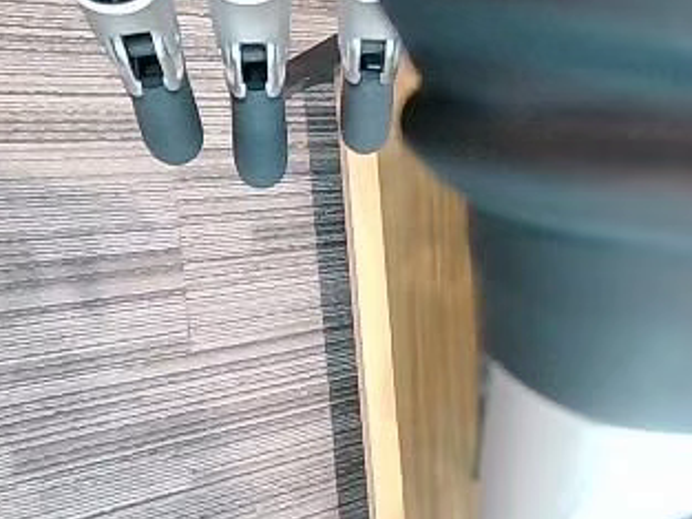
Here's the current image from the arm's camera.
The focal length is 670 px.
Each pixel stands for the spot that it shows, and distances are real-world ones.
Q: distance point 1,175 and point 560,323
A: 55.4 centimetres
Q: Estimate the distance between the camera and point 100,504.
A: 57.5 centimetres
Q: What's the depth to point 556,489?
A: 7.0 centimetres
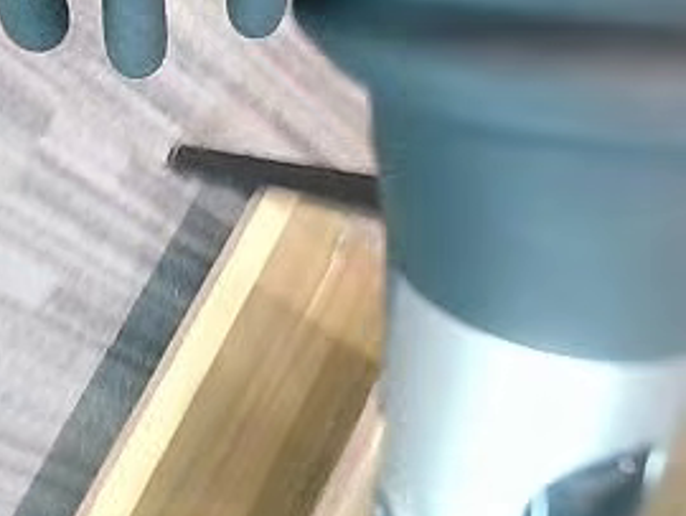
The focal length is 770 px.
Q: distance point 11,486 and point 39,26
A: 51.3 centimetres
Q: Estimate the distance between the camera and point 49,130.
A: 53.0 centimetres
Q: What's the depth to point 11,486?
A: 56.8 centimetres
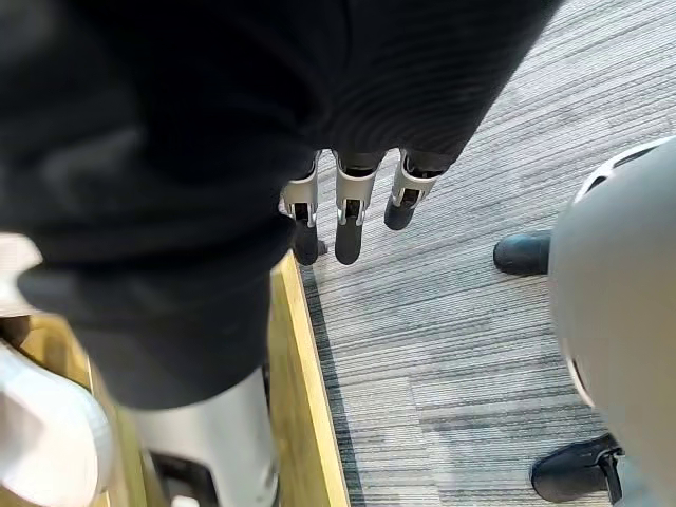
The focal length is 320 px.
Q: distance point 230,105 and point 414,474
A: 67.6 centimetres
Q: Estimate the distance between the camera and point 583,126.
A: 48.2 centimetres
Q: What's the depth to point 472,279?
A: 54.0 centimetres
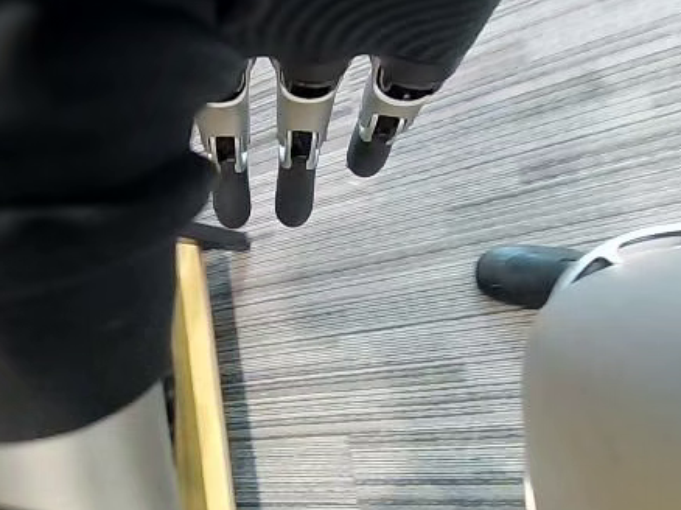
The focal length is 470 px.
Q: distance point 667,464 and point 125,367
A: 16.9 centimetres
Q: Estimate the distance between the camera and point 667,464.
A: 16.1 centimetres
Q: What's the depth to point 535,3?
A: 56.2 centimetres
